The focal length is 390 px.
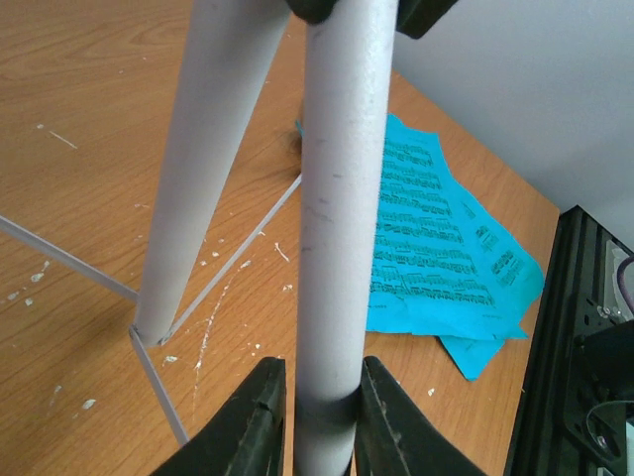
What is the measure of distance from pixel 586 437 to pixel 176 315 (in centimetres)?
36.2

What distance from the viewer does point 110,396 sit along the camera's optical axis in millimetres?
217

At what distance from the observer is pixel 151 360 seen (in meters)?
0.236

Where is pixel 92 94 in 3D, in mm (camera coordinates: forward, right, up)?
(332, -191, 125)

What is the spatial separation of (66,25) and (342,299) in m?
0.438

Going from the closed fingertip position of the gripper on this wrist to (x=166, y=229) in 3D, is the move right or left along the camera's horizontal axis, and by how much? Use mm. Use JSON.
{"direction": "left", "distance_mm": 49}

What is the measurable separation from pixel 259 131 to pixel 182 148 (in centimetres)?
31.0

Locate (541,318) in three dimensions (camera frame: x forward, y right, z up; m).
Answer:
(0.422, 0.250, -0.087)

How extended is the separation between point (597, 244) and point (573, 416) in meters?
0.337

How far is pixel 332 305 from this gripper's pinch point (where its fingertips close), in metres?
0.037

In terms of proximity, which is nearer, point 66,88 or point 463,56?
point 66,88

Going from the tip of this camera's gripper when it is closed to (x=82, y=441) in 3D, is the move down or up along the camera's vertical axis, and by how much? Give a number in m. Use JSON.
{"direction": "down", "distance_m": 0.071}

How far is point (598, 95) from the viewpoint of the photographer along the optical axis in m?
0.531

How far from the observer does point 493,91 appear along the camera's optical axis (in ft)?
1.951

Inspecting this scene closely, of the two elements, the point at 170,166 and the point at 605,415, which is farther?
the point at 605,415

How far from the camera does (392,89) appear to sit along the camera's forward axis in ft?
1.885

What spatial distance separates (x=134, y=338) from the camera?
0.200 meters

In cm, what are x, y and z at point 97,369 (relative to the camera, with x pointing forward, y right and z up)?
(22.2, -12.5, -7.5)

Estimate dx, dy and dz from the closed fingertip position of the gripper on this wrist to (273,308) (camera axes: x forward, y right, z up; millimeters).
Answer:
(197, -31, -18)

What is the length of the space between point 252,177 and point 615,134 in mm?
528

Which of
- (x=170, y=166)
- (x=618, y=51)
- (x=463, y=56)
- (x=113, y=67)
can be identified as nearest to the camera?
(x=170, y=166)

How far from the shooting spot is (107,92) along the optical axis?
1.113 feet

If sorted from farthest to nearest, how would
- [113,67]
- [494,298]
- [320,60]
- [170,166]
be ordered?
1. [494,298]
2. [113,67]
3. [170,166]
4. [320,60]

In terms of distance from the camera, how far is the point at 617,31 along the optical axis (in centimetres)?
48.9

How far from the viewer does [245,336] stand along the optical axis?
27.0cm

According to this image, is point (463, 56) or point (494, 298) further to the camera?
point (463, 56)
